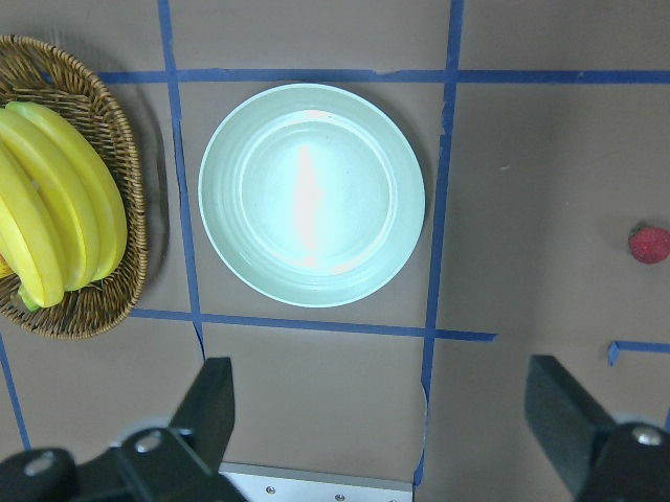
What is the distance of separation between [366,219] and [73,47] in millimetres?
297

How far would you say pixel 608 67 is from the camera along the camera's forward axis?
14.85 inches

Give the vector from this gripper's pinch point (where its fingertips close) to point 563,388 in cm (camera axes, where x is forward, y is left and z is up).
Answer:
(-3.7, -4.4, 0.4)

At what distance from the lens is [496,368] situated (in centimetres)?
47.9

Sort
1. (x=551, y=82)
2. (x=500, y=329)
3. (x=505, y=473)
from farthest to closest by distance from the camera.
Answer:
(x=505, y=473)
(x=500, y=329)
(x=551, y=82)

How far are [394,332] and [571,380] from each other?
35.7cm

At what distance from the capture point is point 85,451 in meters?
0.590

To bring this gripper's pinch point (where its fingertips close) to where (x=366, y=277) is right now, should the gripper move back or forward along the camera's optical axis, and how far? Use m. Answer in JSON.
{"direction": "forward", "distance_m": 0.285}

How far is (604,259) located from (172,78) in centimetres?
40.9

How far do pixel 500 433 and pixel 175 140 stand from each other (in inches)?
16.99

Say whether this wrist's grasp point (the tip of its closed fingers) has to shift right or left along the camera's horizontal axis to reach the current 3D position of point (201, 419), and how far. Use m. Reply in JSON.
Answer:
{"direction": "left", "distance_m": 0.044}

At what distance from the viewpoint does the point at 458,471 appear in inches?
20.81

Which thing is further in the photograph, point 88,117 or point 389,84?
point 88,117

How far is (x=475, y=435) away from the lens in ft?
1.671

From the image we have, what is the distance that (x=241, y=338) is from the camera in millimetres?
505

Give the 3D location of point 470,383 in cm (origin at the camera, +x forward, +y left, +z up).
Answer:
(48.9, -12.7, -13.3)

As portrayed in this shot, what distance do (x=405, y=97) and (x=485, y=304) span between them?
0.663 ft

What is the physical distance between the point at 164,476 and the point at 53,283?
36.2 cm

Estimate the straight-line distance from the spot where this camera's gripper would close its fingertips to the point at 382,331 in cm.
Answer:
32.6

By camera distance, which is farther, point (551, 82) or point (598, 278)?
point (598, 278)

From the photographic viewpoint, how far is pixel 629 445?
0.098 metres

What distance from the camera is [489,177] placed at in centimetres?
41.7

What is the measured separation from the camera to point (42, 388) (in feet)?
1.854

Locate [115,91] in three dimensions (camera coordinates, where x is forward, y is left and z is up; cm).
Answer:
(43.5, 20.2, 14.1)

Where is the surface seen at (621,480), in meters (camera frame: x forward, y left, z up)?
(0.082, -0.047, -0.039)

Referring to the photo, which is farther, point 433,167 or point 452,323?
point 452,323

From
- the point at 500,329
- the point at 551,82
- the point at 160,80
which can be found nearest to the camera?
the point at 551,82
